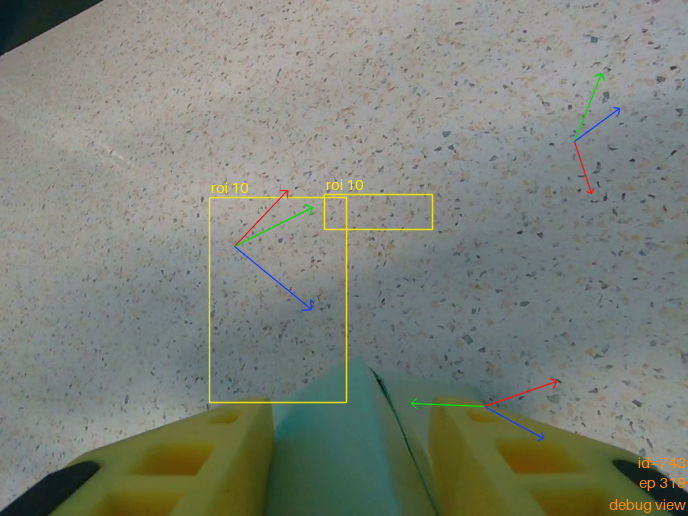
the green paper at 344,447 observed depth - 8.5 cm
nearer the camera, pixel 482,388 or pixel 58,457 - pixel 482,388
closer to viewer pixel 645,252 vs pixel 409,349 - pixel 645,252
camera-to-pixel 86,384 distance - 29.6 cm
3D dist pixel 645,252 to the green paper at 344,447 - 14.8 cm
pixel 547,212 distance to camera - 18.5 cm
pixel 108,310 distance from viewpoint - 30.7 cm
